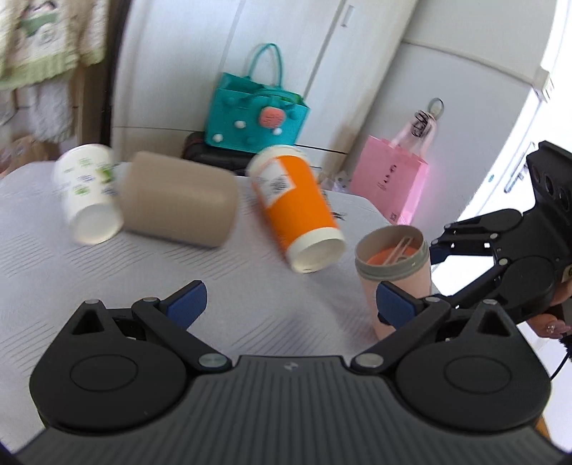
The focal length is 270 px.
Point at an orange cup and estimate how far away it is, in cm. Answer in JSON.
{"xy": [296, 207], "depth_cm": 26.3}
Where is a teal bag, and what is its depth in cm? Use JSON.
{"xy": [254, 107], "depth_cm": 70.1}
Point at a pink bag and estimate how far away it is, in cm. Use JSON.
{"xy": [389, 186], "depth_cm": 91.6}
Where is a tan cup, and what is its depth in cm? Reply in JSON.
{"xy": [178, 200], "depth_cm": 20.7}
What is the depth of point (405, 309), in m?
0.112
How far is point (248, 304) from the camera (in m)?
0.221
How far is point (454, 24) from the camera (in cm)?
66.5
